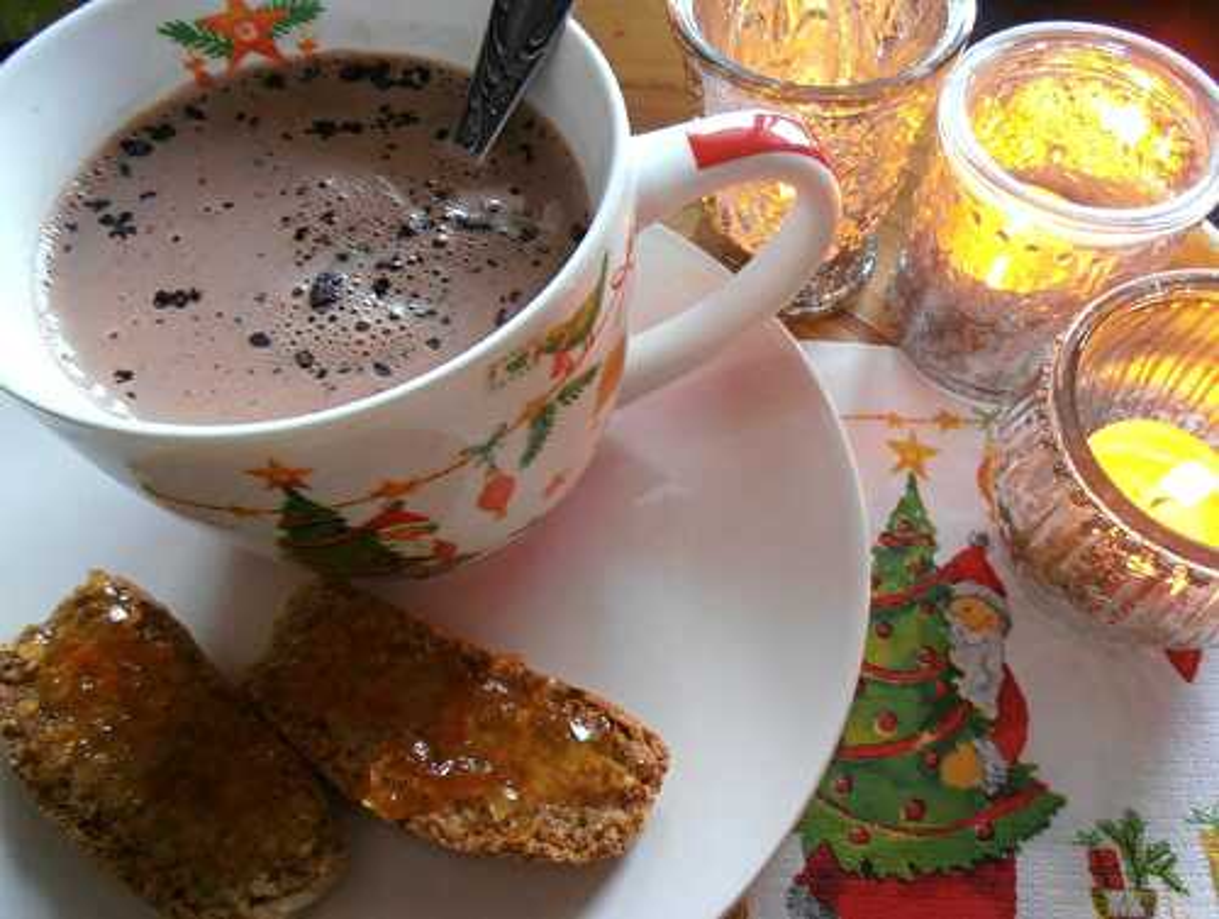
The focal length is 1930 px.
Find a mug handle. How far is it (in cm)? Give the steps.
Position in the image: (774, 262)
Edges: (632, 400), (771, 113)
Apparent size = √((771 - 632)² + (400 - 113)²) = 319 px
Real size ≈ 4.9 cm
Depth = focal length · real size / apparent size = 1930 · 4.9 / 319 = 29.6 cm
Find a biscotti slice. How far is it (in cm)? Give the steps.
Position in the image: (454, 732)
Edges: (269, 654), (644, 820)
Apparent size = √((644 - 269)² + (820 - 654)²) = 410 px
Real size ≈ 6.0 cm
Depth = focal length · real size / apparent size = 1930 · 6.0 / 410 = 28.2 cm
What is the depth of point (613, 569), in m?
0.305
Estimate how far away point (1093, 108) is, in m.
0.352
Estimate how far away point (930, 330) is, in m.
0.349
